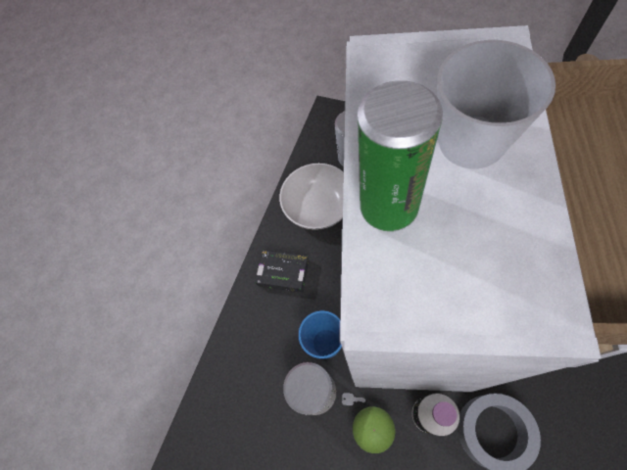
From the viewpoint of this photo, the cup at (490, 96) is 0.38 m away.
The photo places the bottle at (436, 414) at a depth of 0.55 m.
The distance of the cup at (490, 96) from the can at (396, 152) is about 0.19 m.
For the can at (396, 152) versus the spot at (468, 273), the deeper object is the spot at (468, 273).
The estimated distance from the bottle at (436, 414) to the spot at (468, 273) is 0.29 m.
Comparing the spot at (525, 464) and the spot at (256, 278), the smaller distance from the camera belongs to the spot at (525, 464).
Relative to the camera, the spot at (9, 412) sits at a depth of 1.53 m.
